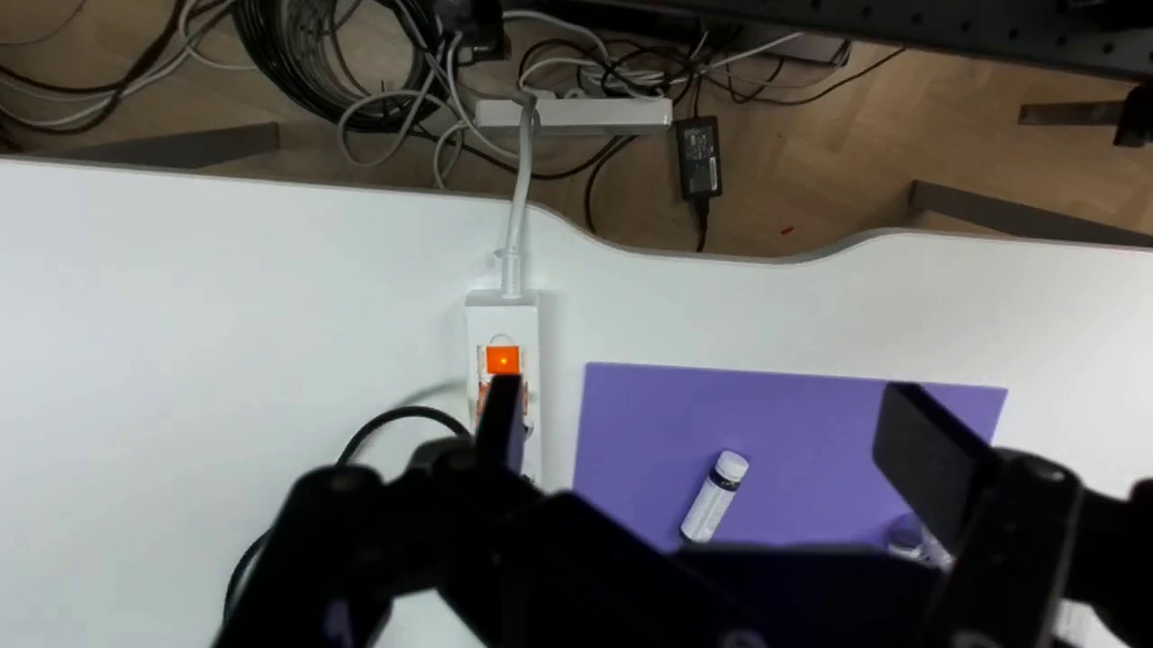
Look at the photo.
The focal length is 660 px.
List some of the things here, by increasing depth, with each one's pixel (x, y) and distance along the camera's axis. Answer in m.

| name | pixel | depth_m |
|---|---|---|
| white power strip | [503, 332] | 0.427 |
| white glue stick | [716, 493] | 0.494 |
| purple mat | [649, 436] | 0.503 |
| white power strip | [590, 116] | 1.051 |
| black cable coil | [295, 43] | 1.075 |
| black power adapter | [698, 147] | 1.110 |

